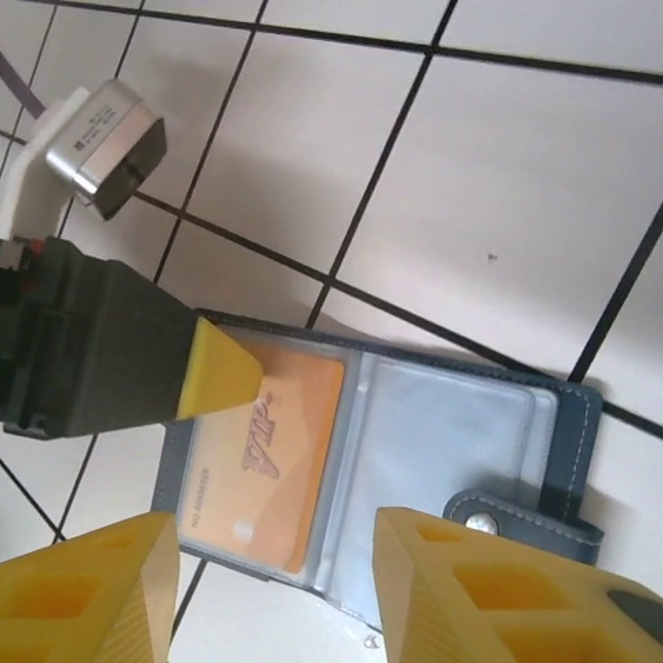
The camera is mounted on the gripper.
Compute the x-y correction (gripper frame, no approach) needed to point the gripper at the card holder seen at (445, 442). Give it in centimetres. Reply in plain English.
The sideways and vertical offset from the gripper's axis to the card holder seen at (445, 442) is 6.1cm to the right and 4.4cm down.

